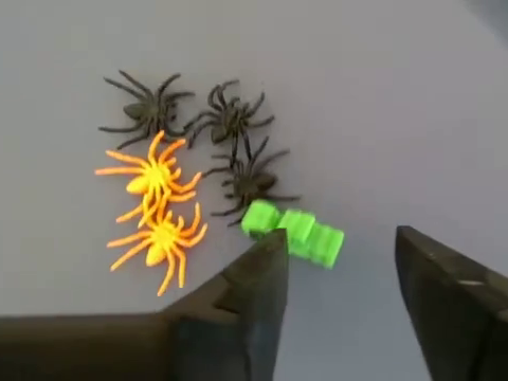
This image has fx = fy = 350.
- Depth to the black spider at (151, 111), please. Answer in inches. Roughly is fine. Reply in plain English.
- Depth: 5 in.
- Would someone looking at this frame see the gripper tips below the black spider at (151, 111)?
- Yes.
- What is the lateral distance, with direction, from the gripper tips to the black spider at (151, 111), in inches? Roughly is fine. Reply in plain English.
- Something like 3 in to the left.
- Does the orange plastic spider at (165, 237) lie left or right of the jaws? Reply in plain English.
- left
